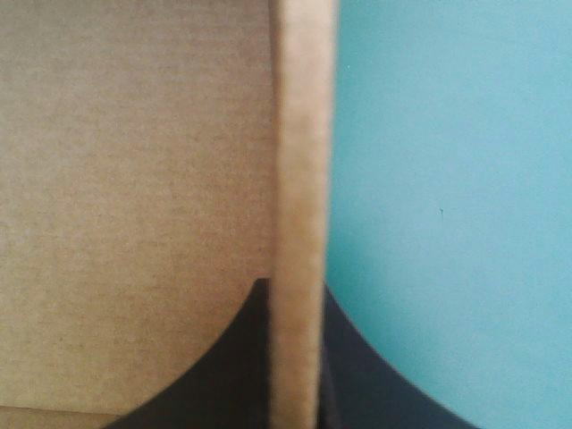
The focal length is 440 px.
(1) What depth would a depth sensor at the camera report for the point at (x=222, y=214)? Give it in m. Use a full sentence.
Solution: From the lens, the point at (x=222, y=214) is about 0.149 meters away.
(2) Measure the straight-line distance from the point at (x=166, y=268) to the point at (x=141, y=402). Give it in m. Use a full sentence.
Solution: Between the point at (x=166, y=268) and the point at (x=141, y=402), the distance is 0.052 meters.
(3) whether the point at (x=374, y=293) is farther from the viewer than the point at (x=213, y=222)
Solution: Yes
